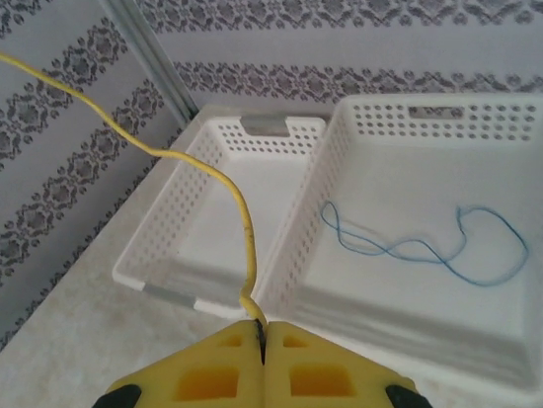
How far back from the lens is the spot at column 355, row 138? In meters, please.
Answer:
0.585 meters or so.
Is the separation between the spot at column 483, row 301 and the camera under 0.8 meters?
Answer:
yes
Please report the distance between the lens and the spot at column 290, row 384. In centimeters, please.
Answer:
Somewhere near 6.8 centimeters.
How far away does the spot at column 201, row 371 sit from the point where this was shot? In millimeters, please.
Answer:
Approximately 71 millimeters.
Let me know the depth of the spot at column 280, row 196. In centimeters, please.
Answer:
Around 58.4 centimeters.
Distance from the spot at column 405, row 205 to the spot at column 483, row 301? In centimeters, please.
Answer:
14.7 centimeters
